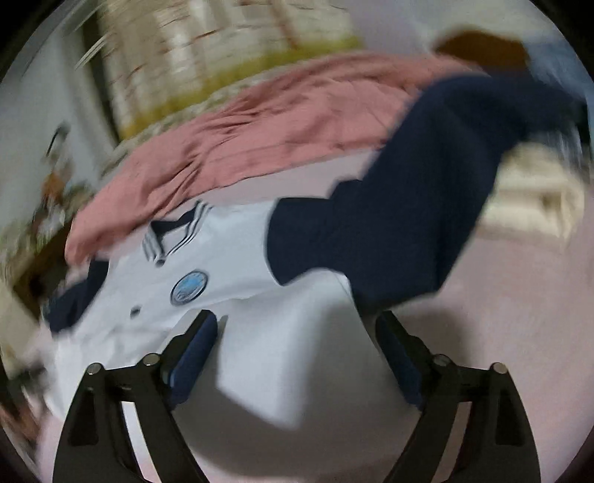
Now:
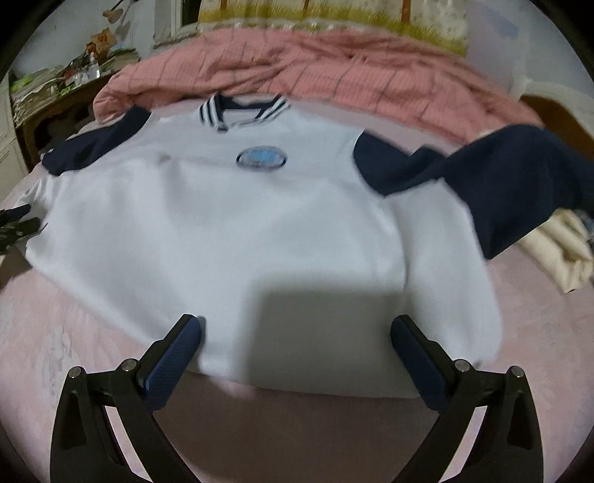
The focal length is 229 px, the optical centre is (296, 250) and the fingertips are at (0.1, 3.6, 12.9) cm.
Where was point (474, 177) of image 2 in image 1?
[387, 192]
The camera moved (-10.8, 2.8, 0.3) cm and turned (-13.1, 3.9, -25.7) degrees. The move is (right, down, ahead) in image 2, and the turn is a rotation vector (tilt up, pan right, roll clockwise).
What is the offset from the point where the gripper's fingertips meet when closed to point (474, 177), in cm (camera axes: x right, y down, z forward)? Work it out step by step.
Same point in image 1: (387, 192)
Lens distortion: too large to triangulate
Estimated depth ≈ 19.4 cm
Right of the camera ≈ 20.5 cm
Down from the camera ≈ -8.3 cm
From the fingertips = (right, down, depth) − fingertips = (20.5, -8.3, 19.4) − (0.1, 3.6, 12.9) = (20.4, -11.9, 6.5) cm
Between the fingers? no
